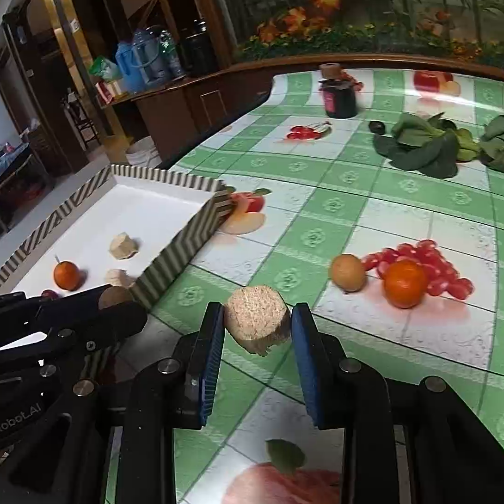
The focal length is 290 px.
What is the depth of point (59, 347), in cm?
9.0
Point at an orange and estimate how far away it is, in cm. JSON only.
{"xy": [405, 279], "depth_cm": 16.7}
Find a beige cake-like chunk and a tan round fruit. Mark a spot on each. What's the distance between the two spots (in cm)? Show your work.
Beige cake-like chunk: pixel (256, 315), depth ≈ 11.5 cm
Tan round fruit: pixel (346, 271), depth ≈ 18.8 cm
Difference across the image ≈ 6.4 cm
Depth difference = 18.8 − 11.5 = 7.3 cm
Straight-line distance = √(difference across the image² + depth difference²) = √(6.4² + 7.3²) = 9.7 cm
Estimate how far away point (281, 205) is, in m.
0.295
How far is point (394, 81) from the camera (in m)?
0.421
